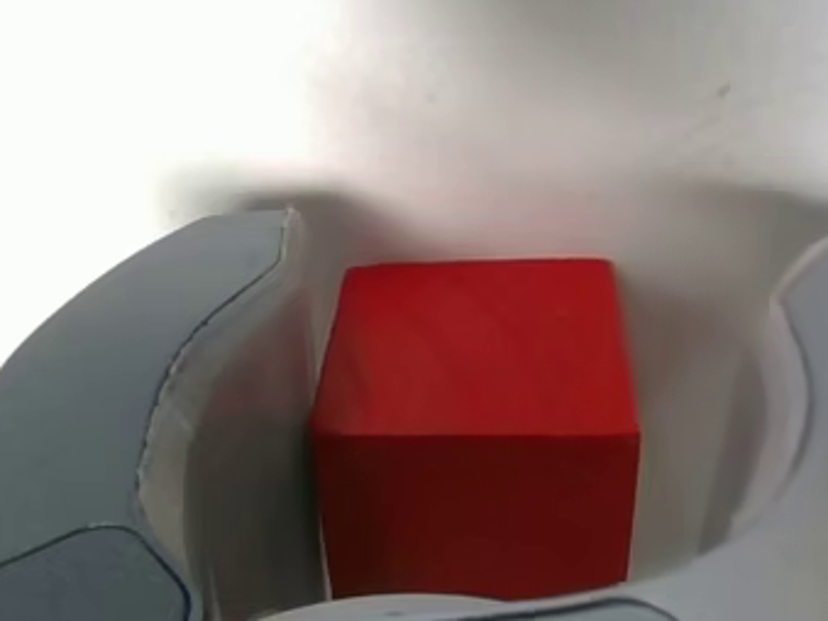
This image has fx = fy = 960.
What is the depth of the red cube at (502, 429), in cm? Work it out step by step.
True span ≈ 3.7 cm
Edge pixels: (313, 429), (638, 429)
Span in pixels = 638 − 313 = 325 px
Distance = focal length × true span / span in pixels = 960 × 3.7 / 325 = 10.9 cm
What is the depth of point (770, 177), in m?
0.128
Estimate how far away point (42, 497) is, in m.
0.079
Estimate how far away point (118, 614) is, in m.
0.069
